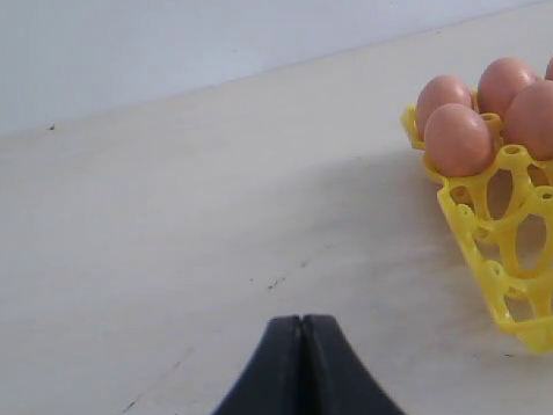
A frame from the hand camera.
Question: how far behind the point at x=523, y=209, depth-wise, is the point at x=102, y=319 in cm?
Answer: 5.8 cm

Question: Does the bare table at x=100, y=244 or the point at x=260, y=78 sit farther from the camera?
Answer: The point at x=260, y=78

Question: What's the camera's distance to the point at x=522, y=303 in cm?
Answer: 30.5 cm

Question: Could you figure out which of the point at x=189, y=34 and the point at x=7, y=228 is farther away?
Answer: The point at x=189, y=34

